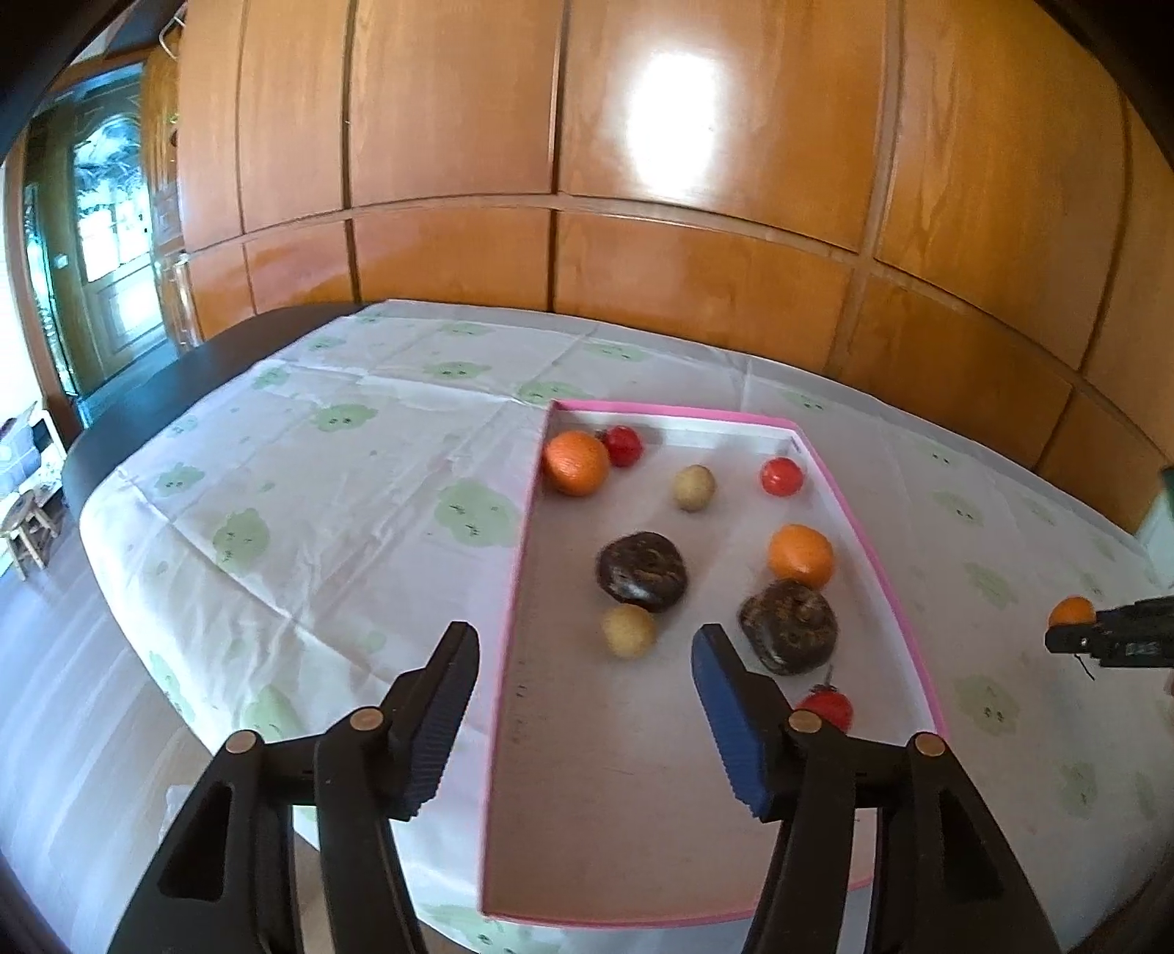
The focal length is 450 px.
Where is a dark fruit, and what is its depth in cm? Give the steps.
Location: (642, 568)
Endpoints: (598, 554), (686, 583)
Size in pixels = sqrt((686 - 598)**2 + (583 - 554)**2) = 93 px
Physical size ~ 4.3 cm
Depth = focal length * physical size / size in pixels = 450 * 4.3 / 93 = 20.8 cm
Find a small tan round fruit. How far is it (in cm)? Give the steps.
Location: (629, 627)
Endpoints: (620, 604), (639, 656)
Size in pixels = sqrt((639 - 620)**2 + (656 - 604)**2) = 55 px
Physical size ~ 2.3 cm
Depth = focal length * physical size / size in pixels = 450 * 2.3 / 55 = 18.8 cm
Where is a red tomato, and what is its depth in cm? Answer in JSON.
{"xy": [780, 475], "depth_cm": 27.3}
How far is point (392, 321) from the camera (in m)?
0.524
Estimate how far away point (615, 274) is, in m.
0.505
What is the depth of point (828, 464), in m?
0.328
